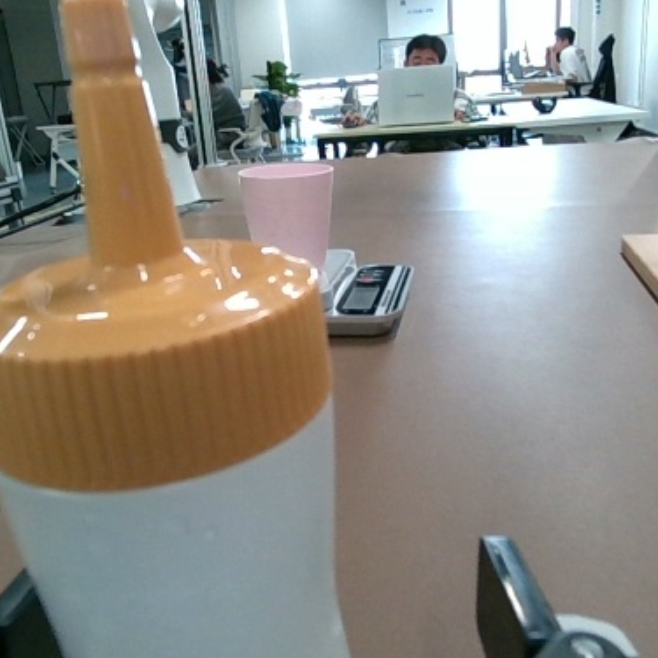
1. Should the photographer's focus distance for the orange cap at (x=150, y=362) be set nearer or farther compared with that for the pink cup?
nearer
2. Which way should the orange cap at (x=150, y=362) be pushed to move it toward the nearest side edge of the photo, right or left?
left
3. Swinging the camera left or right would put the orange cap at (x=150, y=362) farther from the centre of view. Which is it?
right
